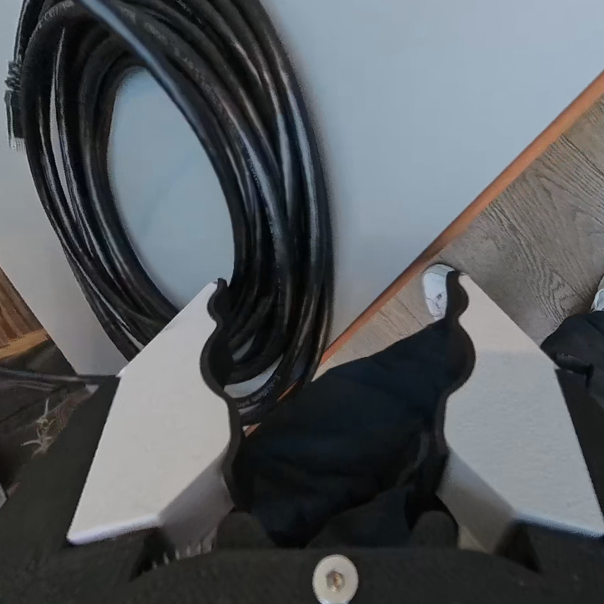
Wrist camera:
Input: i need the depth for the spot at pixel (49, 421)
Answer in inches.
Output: 15.6 in
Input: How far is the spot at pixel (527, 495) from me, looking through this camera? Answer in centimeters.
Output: 5.9 cm
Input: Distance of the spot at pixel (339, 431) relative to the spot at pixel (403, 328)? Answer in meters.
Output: 0.778 m
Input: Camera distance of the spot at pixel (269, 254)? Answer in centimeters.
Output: 15.3 cm
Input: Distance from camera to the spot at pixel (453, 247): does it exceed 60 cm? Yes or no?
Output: Yes
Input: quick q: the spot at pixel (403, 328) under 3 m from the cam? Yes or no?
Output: Yes
